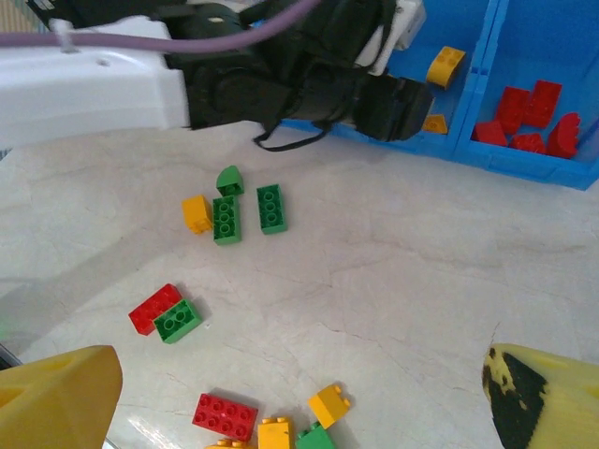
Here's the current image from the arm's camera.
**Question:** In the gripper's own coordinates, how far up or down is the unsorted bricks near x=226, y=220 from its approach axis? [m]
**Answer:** down: 0.142

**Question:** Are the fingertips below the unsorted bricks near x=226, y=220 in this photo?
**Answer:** yes

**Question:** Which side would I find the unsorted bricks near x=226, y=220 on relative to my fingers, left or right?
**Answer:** left

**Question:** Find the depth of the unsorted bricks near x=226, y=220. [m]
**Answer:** 0.502

